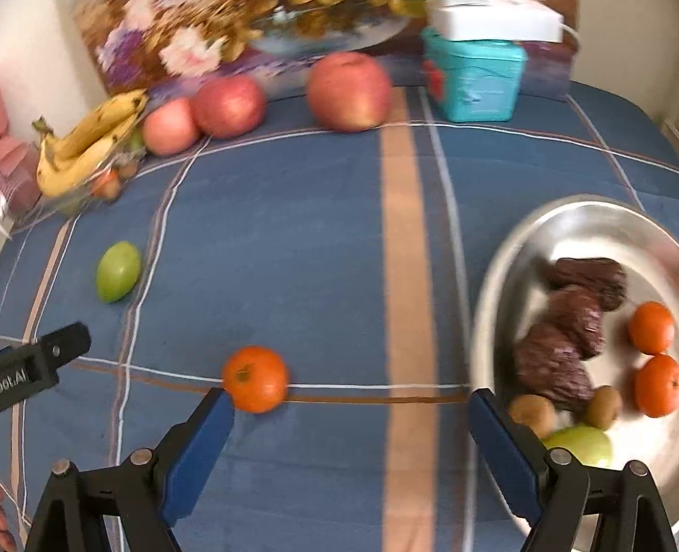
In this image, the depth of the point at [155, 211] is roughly 255 mm.
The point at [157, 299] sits 208 mm from the camera.
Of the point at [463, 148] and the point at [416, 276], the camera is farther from the point at [463, 148].
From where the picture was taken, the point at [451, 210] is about 193 mm away.
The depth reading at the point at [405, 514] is 120 mm.
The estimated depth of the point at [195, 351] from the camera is 183 mm.
